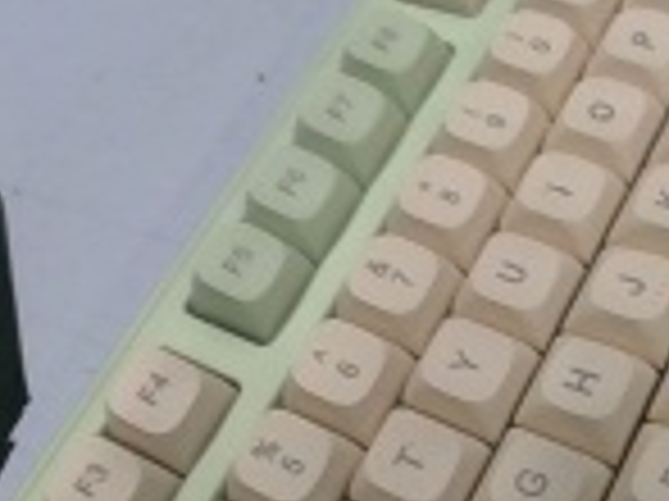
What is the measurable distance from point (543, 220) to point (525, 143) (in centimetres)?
1.8

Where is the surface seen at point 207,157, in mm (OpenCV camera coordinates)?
(-33, -24, 255)

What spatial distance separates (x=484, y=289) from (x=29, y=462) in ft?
0.36

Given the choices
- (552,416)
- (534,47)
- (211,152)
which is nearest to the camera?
(552,416)

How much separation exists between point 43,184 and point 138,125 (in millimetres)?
30

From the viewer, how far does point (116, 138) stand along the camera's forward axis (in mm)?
268

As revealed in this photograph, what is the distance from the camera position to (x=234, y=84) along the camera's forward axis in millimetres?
267

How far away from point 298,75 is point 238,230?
0.09m

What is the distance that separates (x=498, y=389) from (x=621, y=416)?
20 millimetres

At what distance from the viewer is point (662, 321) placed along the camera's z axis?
16.2 centimetres

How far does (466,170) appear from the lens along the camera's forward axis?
0.18 meters

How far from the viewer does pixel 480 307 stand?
0.17 meters

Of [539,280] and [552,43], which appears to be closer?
[539,280]

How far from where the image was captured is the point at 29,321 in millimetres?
239

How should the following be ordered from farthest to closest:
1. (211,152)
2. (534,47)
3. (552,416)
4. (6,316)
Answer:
(211,152)
(534,47)
(552,416)
(6,316)

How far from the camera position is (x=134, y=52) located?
0.940 ft

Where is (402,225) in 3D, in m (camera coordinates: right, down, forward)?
(0.012, -0.004, 0.181)

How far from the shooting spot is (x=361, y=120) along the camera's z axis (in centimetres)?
19.4

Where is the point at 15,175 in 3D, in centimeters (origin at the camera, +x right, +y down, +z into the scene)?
(-8.8, -2.0, 27.1)

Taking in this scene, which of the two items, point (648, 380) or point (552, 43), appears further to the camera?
point (552, 43)

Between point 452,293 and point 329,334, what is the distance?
0.02 m

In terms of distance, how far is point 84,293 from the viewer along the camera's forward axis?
23.9cm

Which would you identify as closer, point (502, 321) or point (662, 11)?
point (502, 321)
